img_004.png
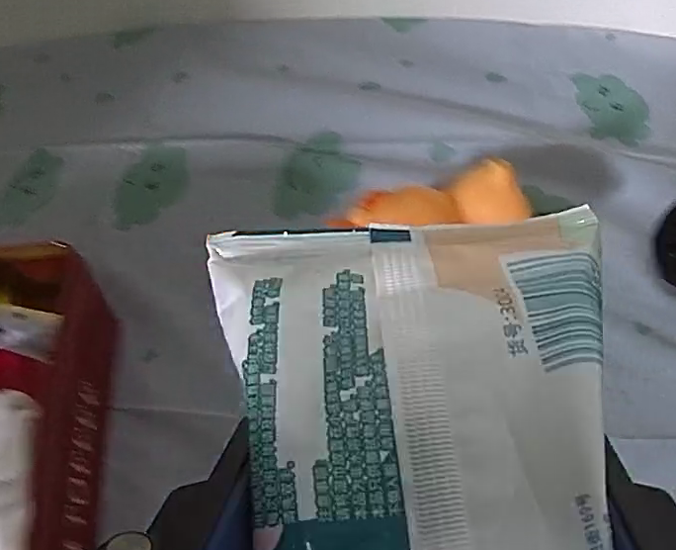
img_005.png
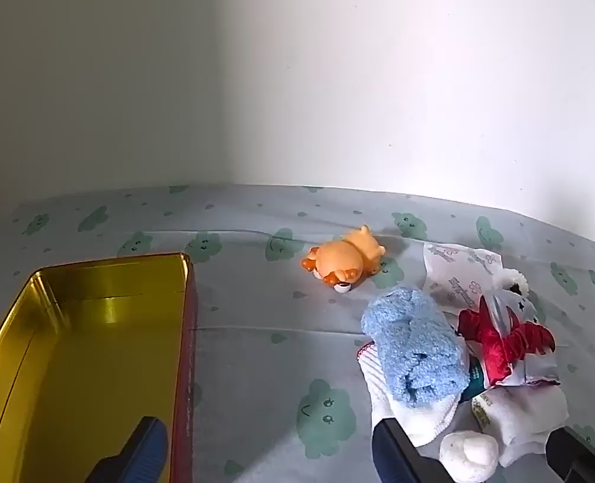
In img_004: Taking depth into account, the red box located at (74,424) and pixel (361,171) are 0.190 m apart.
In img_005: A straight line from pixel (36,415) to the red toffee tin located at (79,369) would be 0.061 m long.
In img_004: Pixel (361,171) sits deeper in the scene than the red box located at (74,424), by 0.105 m.
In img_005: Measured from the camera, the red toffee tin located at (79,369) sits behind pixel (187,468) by 0.084 m.
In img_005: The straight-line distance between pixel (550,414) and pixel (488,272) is 0.153 m.
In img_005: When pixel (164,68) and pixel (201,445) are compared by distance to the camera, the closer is pixel (201,445).
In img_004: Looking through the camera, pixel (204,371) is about 0.254 m away.
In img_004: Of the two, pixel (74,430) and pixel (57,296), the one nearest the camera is pixel (74,430).
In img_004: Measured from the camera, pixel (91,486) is 0.217 m away.
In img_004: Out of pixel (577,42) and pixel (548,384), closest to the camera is pixel (548,384).
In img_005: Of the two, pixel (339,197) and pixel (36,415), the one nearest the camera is pixel (36,415).
